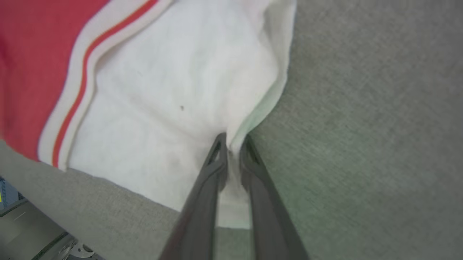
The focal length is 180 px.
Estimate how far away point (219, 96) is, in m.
0.092
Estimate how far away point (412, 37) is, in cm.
7.5
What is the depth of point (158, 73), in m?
0.095
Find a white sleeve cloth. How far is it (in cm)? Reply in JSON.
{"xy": [192, 78], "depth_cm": 9.3}
